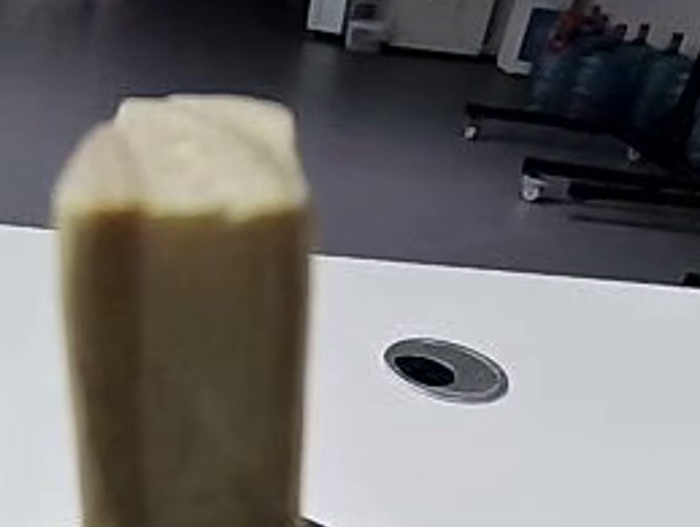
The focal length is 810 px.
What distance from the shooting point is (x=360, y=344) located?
0.410m

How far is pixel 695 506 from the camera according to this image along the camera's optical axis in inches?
13.22

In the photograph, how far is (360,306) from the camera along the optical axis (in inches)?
17.74

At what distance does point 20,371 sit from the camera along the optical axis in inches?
12.83

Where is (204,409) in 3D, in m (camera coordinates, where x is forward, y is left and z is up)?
(0.049, 0.009, -0.009)

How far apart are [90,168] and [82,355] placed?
0.037ft

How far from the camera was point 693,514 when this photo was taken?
0.331m

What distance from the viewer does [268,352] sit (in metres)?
0.049

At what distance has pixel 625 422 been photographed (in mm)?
389

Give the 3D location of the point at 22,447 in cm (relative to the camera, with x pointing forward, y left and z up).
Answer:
(28.0, 11.9, -6.4)

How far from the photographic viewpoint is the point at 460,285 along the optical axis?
501 millimetres

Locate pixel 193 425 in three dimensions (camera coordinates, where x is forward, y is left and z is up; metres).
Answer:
(0.049, 0.010, -0.010)

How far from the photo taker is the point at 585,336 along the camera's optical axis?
0.467 metres
